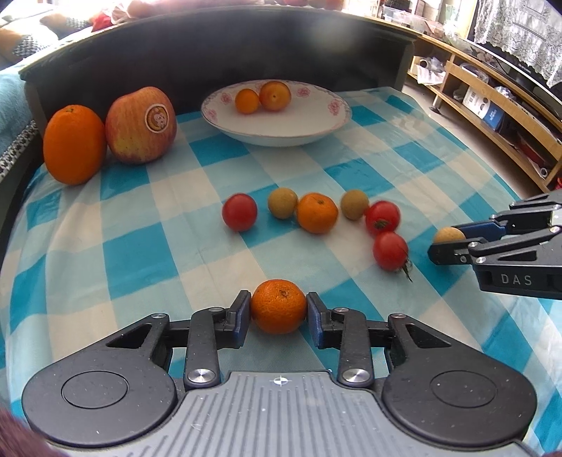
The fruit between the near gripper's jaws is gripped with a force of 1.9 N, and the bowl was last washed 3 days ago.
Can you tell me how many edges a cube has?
12
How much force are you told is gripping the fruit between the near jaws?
1.9 N
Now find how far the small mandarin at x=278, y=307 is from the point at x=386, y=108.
38.9 centimeters
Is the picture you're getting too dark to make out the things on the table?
No, it's well lit
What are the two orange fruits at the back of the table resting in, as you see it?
A white bowl
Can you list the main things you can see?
Fruits, a bowl, a checked tablecloth, black grippers, a wooden shelf
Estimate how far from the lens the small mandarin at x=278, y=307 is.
13.6 centimeters
